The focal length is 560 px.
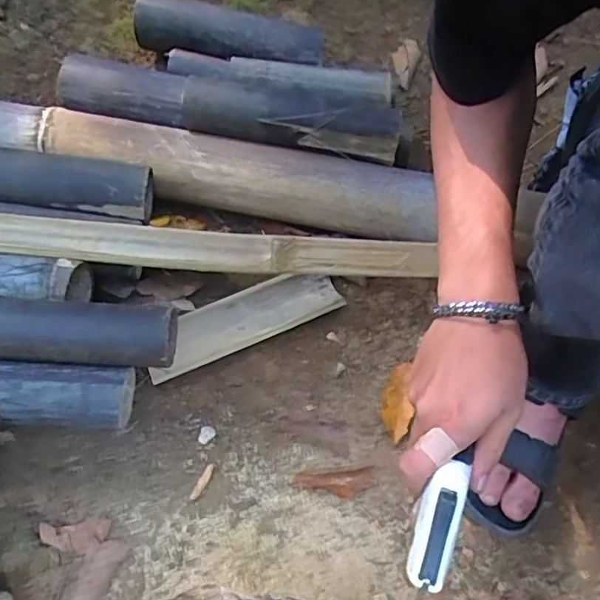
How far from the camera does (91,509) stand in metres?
0.523

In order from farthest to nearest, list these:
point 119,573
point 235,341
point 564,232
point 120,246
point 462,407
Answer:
point 235,341 > point 120,246 > point 119,573 > point 462,407 > point 564,232

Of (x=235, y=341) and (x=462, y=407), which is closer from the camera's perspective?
(x=462, y=407)

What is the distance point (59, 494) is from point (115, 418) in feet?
0.418

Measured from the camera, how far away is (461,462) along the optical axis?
0.359 m

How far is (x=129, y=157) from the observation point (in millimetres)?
650

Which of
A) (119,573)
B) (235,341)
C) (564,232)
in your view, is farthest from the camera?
(235,341)

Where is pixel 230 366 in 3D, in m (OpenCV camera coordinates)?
(-0.076, 0.072, 0.612)

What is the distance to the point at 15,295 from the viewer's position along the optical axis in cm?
51.5

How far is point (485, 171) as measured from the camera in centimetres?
40.5

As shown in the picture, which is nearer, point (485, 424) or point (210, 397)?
point (485, 424)

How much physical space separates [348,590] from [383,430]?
0.154m

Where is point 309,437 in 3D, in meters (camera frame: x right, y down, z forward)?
(0.010, 0.142, 0.577)

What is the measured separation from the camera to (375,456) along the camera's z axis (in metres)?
0.571

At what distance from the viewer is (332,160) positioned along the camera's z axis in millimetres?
635

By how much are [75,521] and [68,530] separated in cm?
1.4

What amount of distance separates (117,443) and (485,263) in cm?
40.1

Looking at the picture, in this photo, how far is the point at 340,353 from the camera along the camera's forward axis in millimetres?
624

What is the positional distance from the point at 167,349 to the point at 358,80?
411 millimetres

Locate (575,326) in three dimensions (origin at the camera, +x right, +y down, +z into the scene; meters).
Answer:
(0.173, 0.017, 0.352)

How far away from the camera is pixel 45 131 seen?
65.1 centimetres

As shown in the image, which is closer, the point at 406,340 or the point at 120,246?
the point at 120,246

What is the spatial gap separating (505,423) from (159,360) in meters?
0.283
